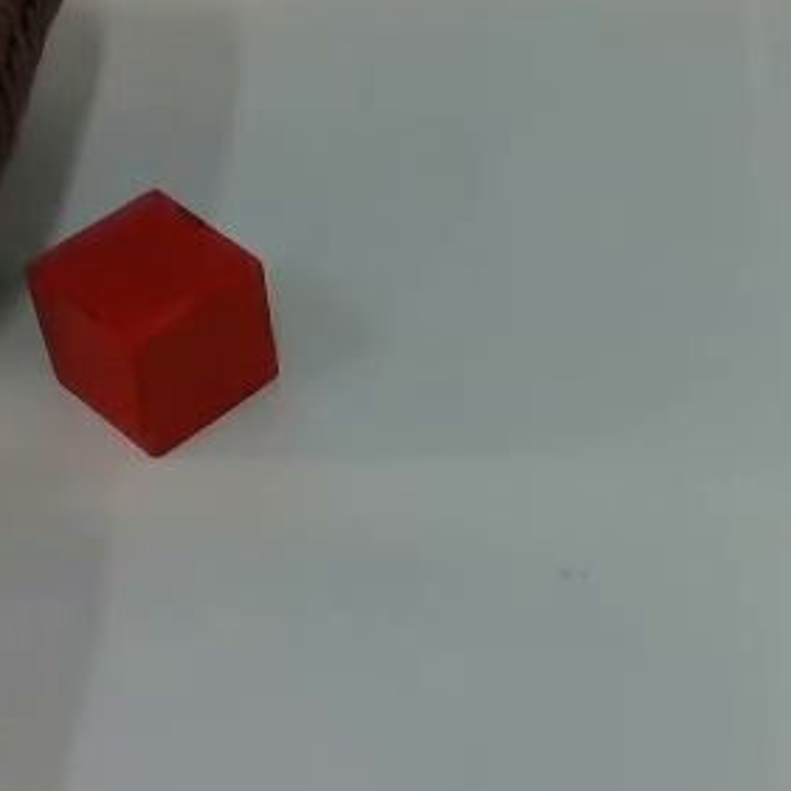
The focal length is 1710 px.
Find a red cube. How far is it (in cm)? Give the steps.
Pixel: (150, 302)
Endpoints: (96, 226), (221, 414)
Size in pixels = sqrt((221 - 96)^2 + (414 - 226)^2) = 226 px
Physical size ≈ 6.6 cm
Distance = focal length * physical size / size in pixels = 1710 * 6.6 / 226 = 49.9 cm
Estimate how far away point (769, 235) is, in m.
0.583
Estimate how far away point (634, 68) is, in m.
0.642
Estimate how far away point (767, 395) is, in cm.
53.3
